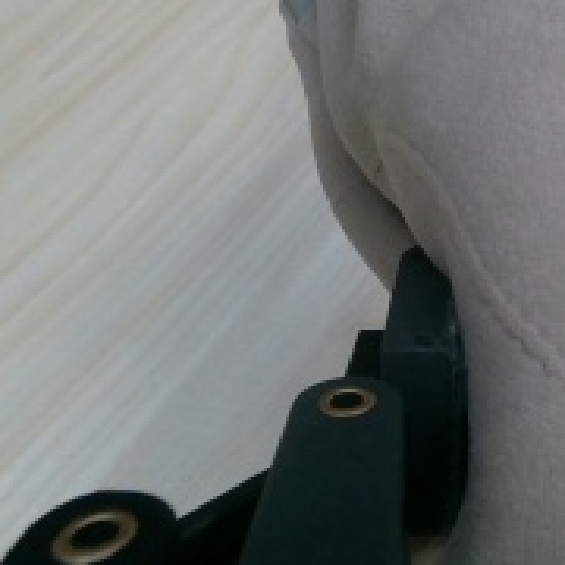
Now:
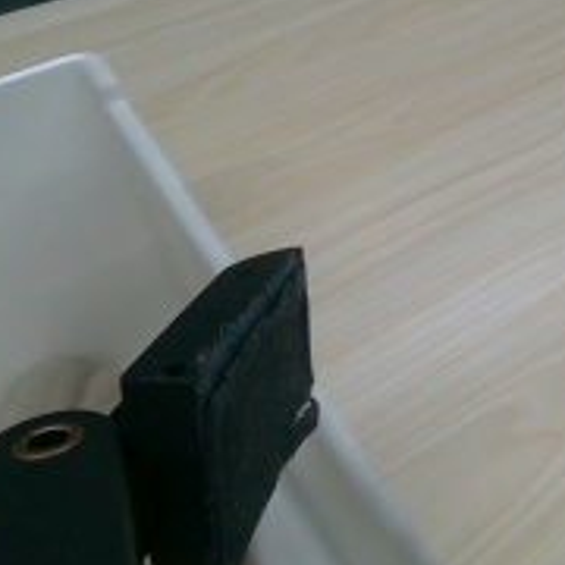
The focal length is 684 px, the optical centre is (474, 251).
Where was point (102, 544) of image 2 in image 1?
on the gripper
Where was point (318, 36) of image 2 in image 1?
out of view
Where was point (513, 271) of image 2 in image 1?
[55, 436]
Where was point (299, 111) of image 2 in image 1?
out of view
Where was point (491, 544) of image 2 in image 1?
out of view
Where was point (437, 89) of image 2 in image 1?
out of view
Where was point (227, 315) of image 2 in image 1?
on the gripper
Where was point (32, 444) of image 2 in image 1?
on the gripper
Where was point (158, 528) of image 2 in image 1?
on the gripper
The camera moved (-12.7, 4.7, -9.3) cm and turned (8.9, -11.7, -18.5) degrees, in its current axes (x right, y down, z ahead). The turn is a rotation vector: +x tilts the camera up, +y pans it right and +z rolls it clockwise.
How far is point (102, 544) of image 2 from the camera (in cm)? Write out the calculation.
Match in image 1: it moves with the camera, so can't triangulate
Estimated depth ≈ 5.3 cm
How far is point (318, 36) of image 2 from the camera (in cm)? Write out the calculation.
Match in image 1: out of view, so can't triangulate
Estimated depth ≈ 40.4 cm
